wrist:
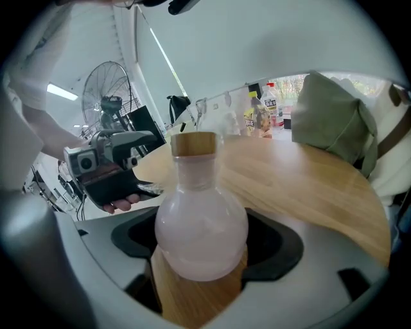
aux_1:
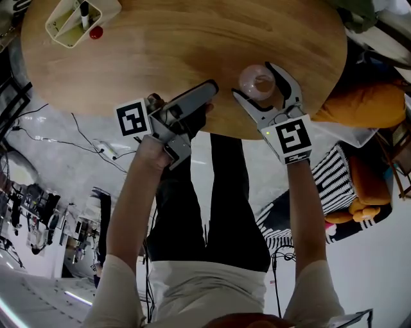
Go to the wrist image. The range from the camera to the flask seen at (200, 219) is 6.8 cm.
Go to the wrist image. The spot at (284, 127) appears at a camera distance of 40.0 cm.
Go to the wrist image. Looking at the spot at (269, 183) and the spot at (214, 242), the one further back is the spot at (269, 183).
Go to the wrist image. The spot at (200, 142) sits 7.3 cm from the camera.
